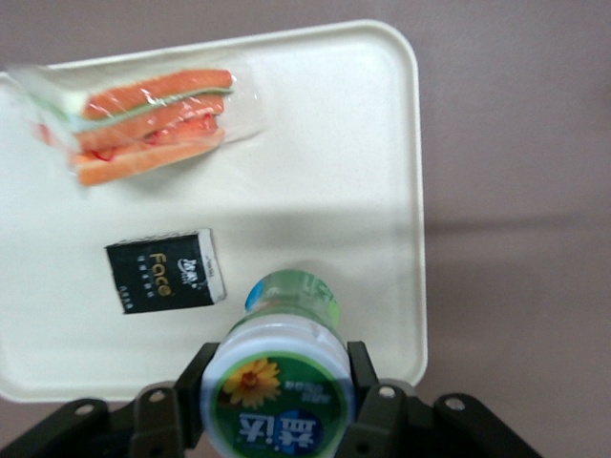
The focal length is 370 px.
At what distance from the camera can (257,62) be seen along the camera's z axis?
25.0 cm

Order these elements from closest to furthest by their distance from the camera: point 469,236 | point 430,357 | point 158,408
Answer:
point 158,408 < point 469,236 < point 430,357

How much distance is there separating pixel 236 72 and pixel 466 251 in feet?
0.68

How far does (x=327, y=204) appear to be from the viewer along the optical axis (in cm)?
26.7

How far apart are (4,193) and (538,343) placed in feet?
1.43

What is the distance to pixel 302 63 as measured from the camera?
24.7cm

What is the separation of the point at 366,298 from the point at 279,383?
16.8 centimetres

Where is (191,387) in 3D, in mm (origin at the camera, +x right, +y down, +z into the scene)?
(-36, 49, 112)

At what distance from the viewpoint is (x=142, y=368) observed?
1.034ft

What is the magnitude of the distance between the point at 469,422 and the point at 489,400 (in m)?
0.24

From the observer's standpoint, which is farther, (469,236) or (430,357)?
(430,357)

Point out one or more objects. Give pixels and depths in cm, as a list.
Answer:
- sandwich [148,119]: 22.1 cm
- tray [325,123]: 25.5 cm
- green gum [276,382]: 11.9 cm
- black packet [163,271]: 26.3 cm

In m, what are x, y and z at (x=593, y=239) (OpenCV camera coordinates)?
(0.198, 0.007, 0.254)

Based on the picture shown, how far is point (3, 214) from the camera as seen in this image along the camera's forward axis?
0.979 ft

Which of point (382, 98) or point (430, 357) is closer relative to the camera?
point (382, 98)

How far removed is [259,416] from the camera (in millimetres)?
121

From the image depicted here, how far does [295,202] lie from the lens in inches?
10.60

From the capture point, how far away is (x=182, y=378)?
0.382 feet
